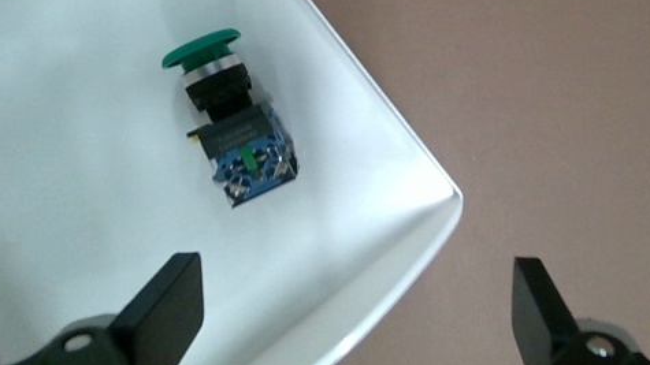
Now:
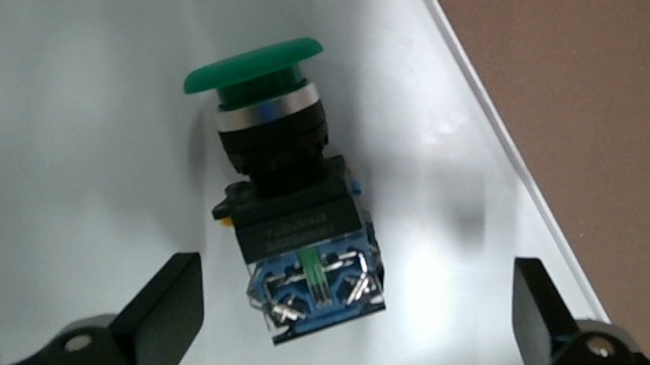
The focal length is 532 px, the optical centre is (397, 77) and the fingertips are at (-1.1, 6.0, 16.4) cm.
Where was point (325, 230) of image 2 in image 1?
[251, 134]
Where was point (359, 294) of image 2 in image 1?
[279, 173]
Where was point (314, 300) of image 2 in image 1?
[252, 179]
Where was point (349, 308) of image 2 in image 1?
[274, 180]
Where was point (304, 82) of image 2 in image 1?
[230, 53]
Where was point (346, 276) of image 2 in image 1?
[270, 163]
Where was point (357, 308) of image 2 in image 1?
[279, 179]
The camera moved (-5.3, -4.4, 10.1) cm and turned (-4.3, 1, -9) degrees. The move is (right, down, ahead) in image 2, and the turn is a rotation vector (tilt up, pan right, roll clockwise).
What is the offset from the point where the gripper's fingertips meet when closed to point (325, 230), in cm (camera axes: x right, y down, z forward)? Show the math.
Match in image 1: (251, 134)
Lens distortion: small
With the camera's turn undone = (251, 134) rotated by (4.3, -1, 9) degrees = (238, 70)
Disparity in y = 70 - 230 = -160 px
Pixels from centre = 70 - 77 = -7 px
Depth = (focal length · move down - pixels from centre · move ahead) / disparity = (532 · (-4.4) - (-7) · 10.1) / (-160) = (-2340.8 - (-70.7)) / (-160) = -2270.1 / (-160) = 14.2 cm
Right of the camera = (x - centre x) · depth / focal length = (325 - 397) · 14.2 / 532 = -1.9 cm
Down from the camera = (y - centre y) · depth / focal length = (230 - 77) · 14.2 / 532 = 4.1 cm
Offset = (right, down, depth) - fingertips = (-1.9, 4.1, 14.2) - (-1.1, 6.0, 16.4) = (-0.8, -1.9, -2.2) cm
Between the fingers? no
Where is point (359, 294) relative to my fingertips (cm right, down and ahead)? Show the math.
Match in image 1: (279, 173)
Lens distortion: small
With the camera's turn undone = (279, 173) rotated by (4.3, -1, 9) degrees = (260, 113)
Disparity in y = 113 - 294 = -181 px
Pixels from centre = 113 - 77 = 36 px
Depth = (focal length · move down - pixels from centre · move ahead) / disparity = (532 · (-4.4) - 36 · 10.1) / (-181) = (-2340.8 - 363.6) / (-181) = -2704.4 / (-181) = 14.9 cm
Right of the camera = (x - centre x) · depth / focal length = (359 - 397) · 14.9 / 532 = -1.1 cm
Down from the camera = (y - centre y) · depth / focal length = (294 - 77) · 14.9 / 532 = 6.1 cm
Offset = (right, down, depth) - fingertips = (-1.1, 6.1, 14.9) - (-1.1, 6.0, 16.4) = (0.0, 0.1, -1.5) cm
Between the fingers? yes
